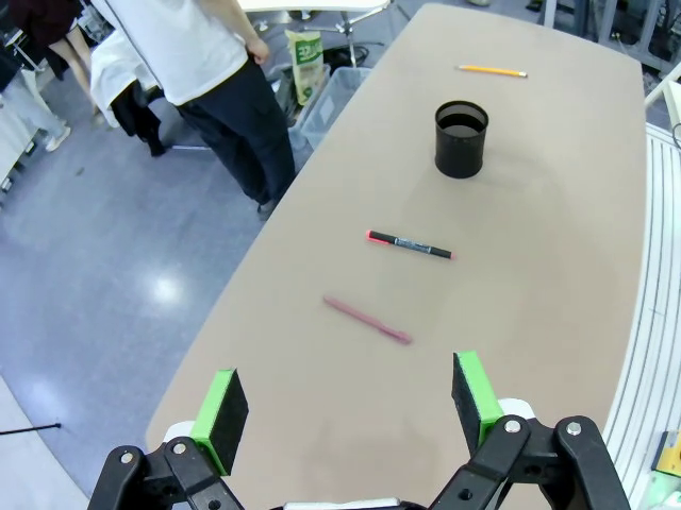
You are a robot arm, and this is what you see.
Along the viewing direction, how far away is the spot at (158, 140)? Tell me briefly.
In this image, the depth of the spot at (158, 140) is roughly 86.6in.

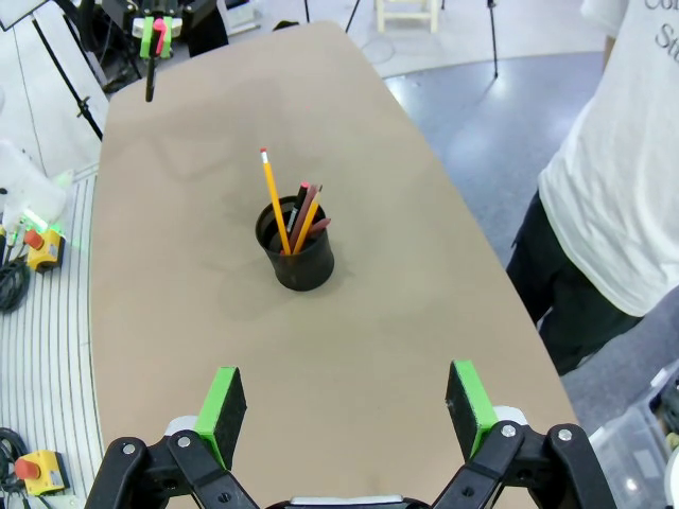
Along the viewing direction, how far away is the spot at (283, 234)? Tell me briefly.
In this image, the depth of the spot at (283, 234) is roughly 16.9in.

